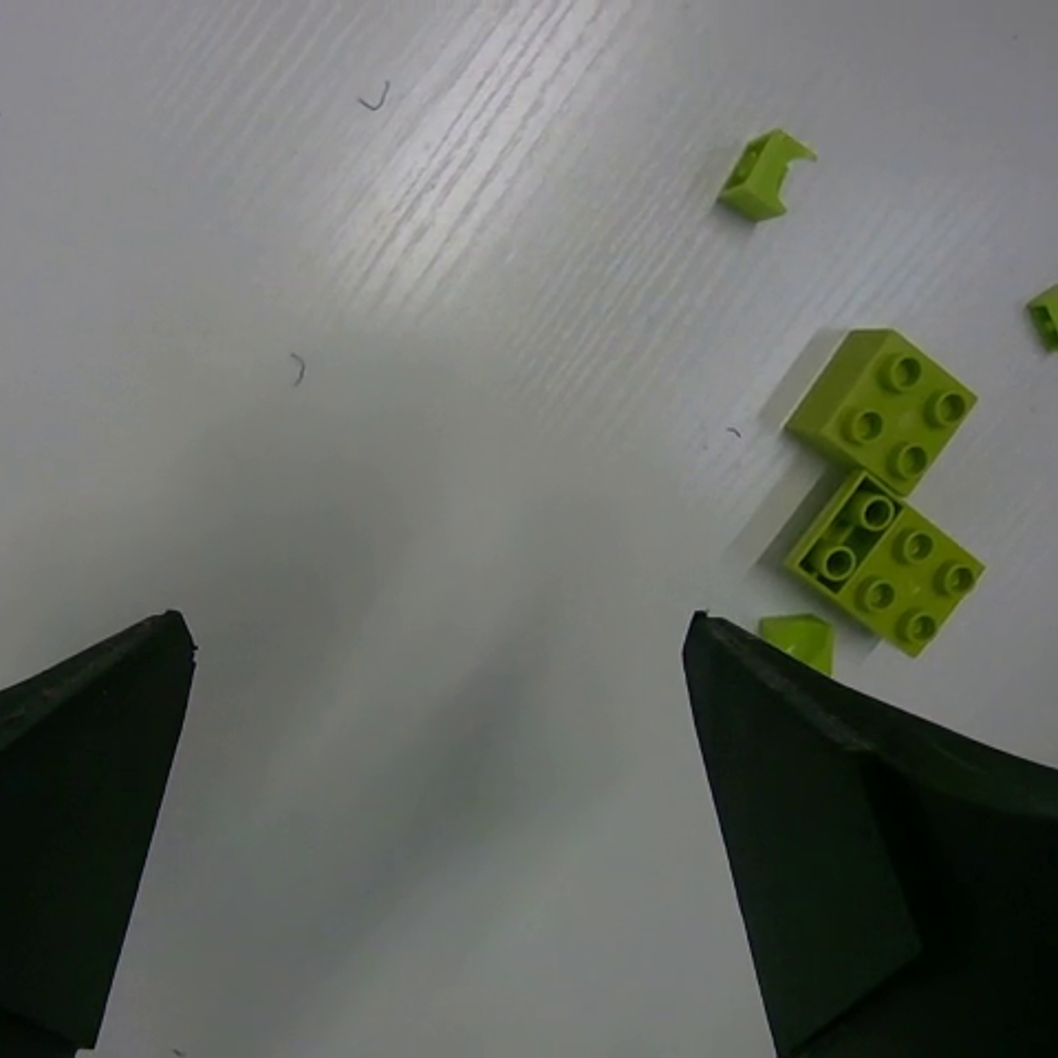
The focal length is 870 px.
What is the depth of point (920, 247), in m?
0.229
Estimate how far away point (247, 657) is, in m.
0.230
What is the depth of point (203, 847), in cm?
24.0
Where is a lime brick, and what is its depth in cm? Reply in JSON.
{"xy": [884, 408], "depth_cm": 21.9}
